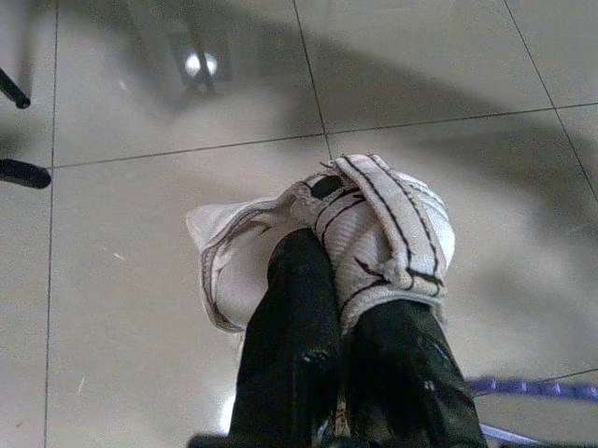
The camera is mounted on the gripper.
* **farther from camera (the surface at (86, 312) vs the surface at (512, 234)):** The surface at (512, 234).
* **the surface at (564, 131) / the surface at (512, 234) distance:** 0.312 m.
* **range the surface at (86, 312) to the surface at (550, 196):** 1.000 m.
